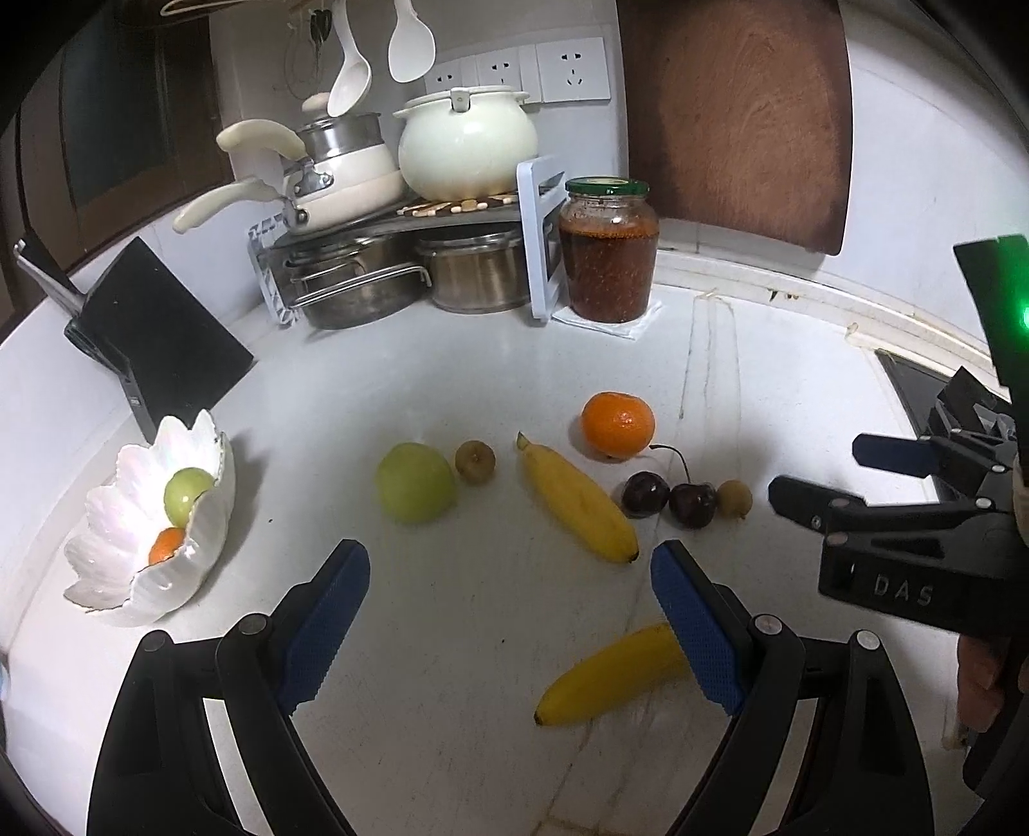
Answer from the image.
Question: how wide the green fruit at (416, 483) is?
[a] 8cm [b] 13cm [c] 4cm
Answer: c

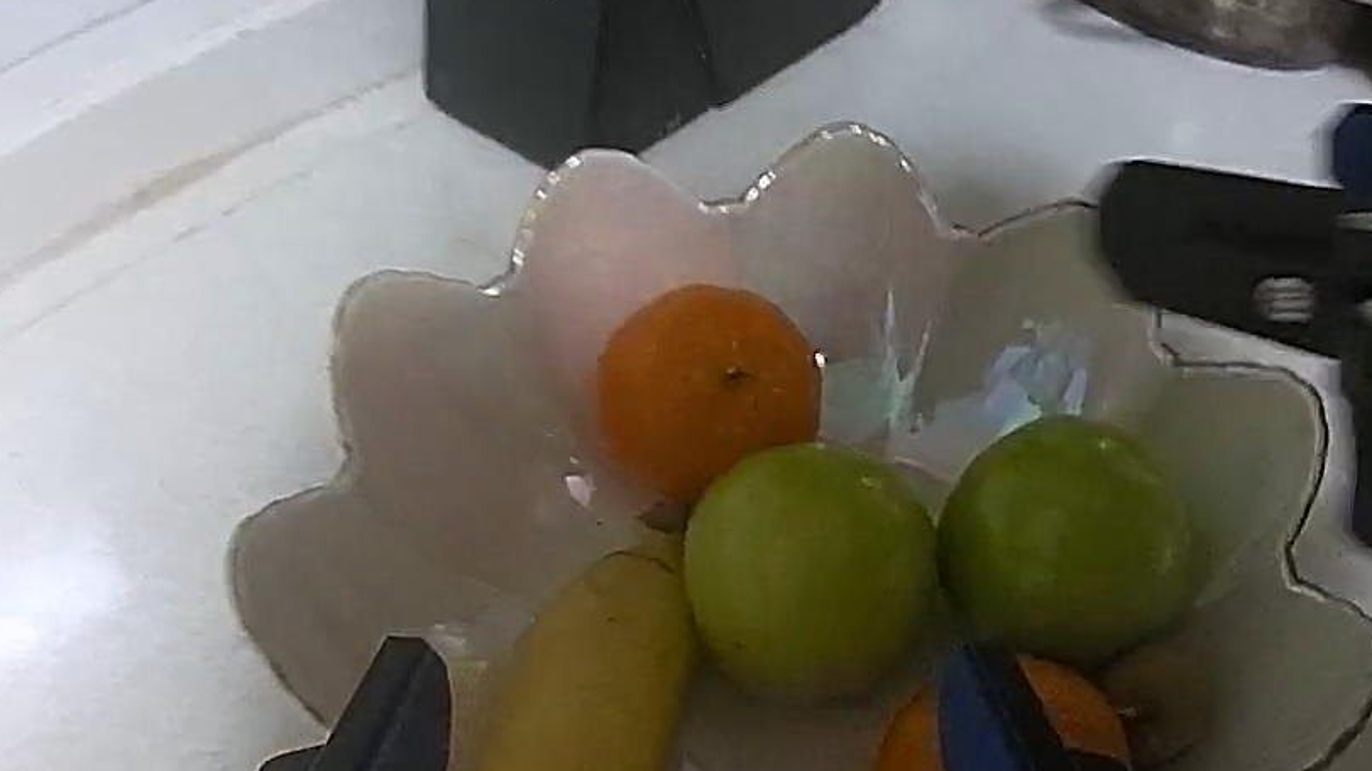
Question: how wide the large green fruit at (812, 570) is?
[a] 3cm [b] 7cm [c] 11cm [d] 5cm
Answer: d

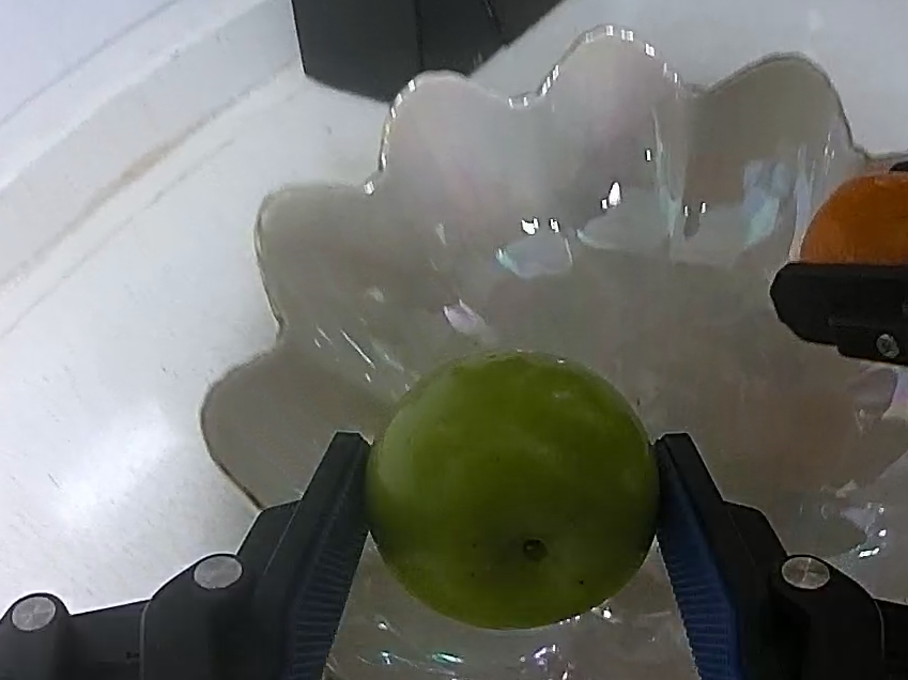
Question: how wide the large green apple at (514, 488) is?
[a] 5cm [b] 10cm
Answer: a

